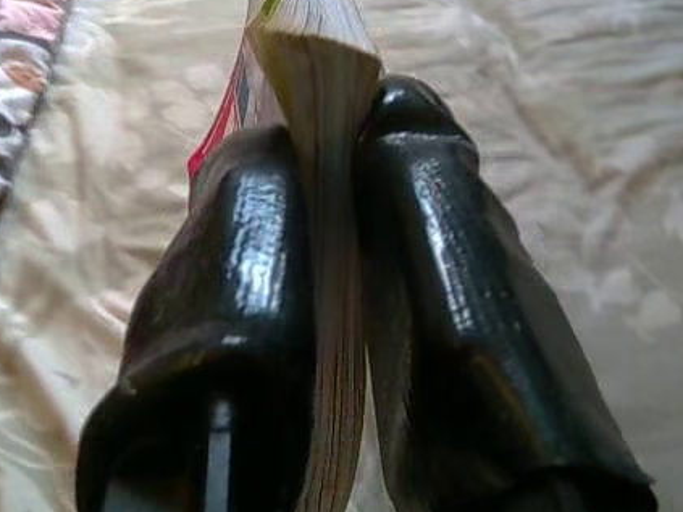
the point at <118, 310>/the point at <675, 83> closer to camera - The point at <118, 310>.
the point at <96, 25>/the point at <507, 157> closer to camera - The point at <507, 157>.
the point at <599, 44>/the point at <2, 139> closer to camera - The point at <2, 139>.
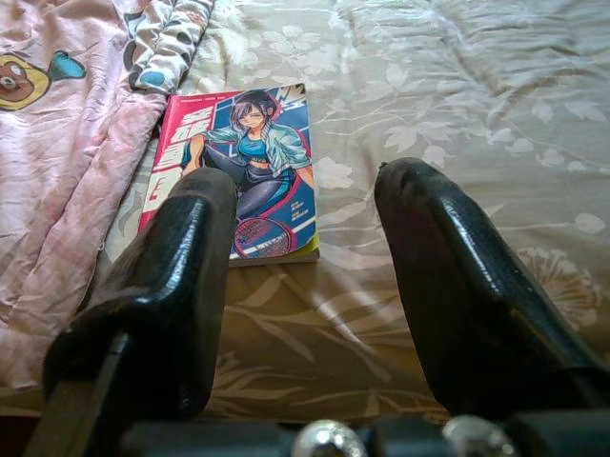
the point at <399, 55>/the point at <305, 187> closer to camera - The point at <305, 187>.
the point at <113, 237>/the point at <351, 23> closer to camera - The point at <113, 237>.
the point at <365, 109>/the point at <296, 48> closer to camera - The point at <365, 109>.
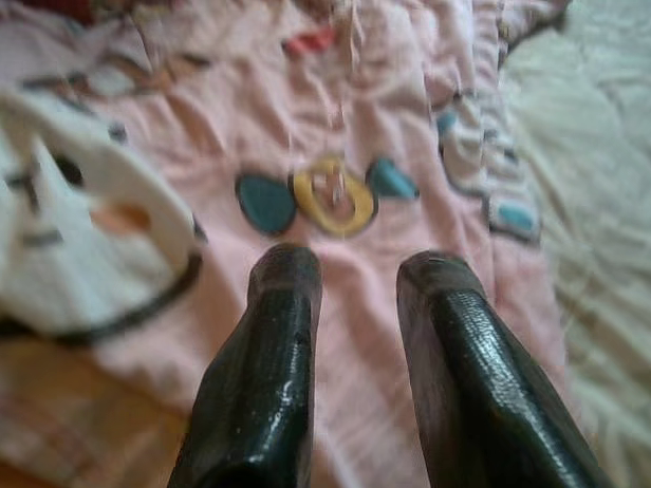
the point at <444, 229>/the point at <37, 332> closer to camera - The point at <37, 332>.
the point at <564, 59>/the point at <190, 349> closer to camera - The point at <190, 349>.
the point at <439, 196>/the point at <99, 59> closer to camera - The point at <439, 196>.
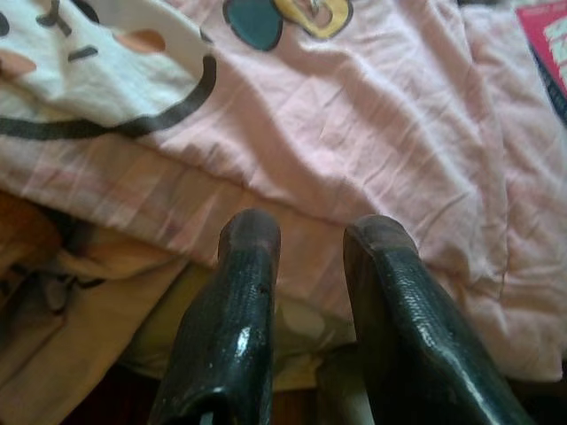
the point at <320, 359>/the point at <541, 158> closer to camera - The point at <541, 158>.
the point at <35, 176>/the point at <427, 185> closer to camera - The point at <35, 176>.
